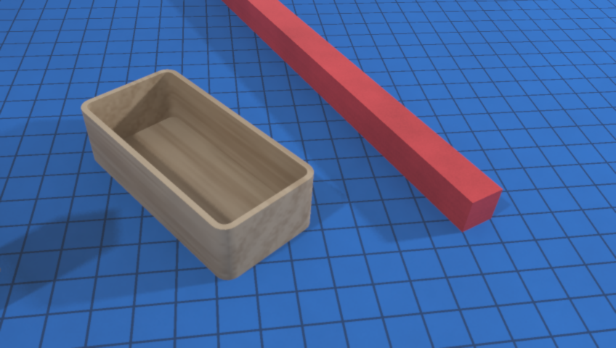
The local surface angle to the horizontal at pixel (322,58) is 0 deg.
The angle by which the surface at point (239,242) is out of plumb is 0 deg.
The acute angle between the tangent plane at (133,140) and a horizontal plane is 0 deg.
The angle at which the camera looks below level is 42 deg.
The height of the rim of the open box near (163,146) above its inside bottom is 2.7 cm.
